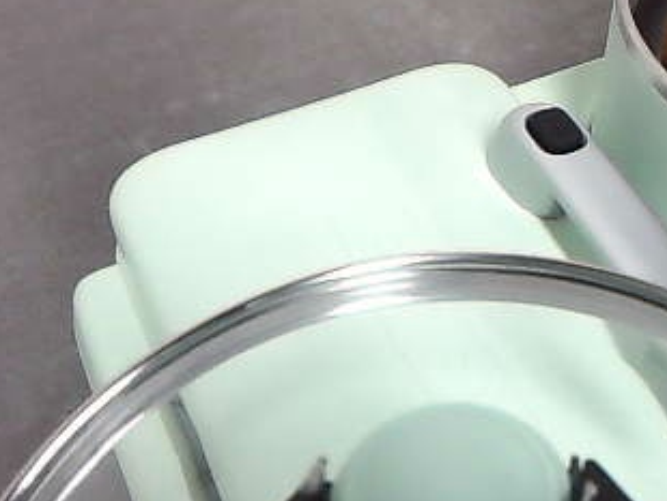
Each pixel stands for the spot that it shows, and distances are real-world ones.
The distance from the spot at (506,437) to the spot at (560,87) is 341mm.
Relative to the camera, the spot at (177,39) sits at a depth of 548mm.
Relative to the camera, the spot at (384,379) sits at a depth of 311mm.
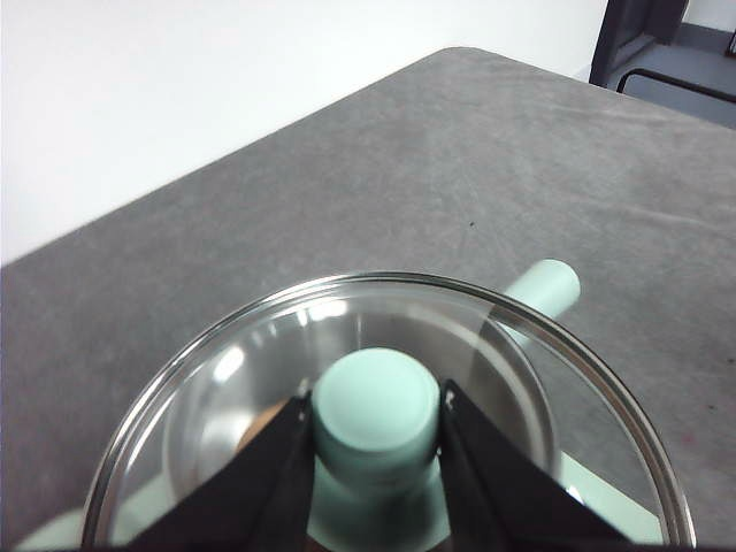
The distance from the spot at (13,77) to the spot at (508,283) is 447mm.
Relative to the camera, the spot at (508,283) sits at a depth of 468mm.
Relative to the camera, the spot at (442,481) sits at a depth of 108mm.
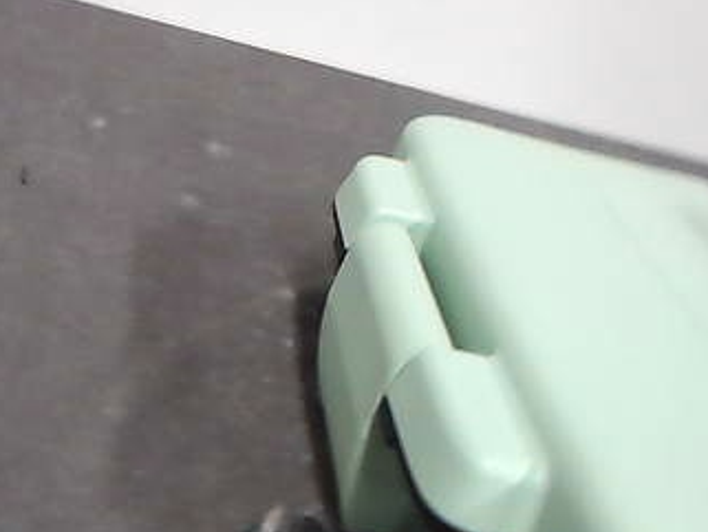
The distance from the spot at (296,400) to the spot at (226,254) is 99mm.
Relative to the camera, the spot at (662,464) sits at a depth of 237mm.
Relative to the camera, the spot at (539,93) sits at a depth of 770mm.
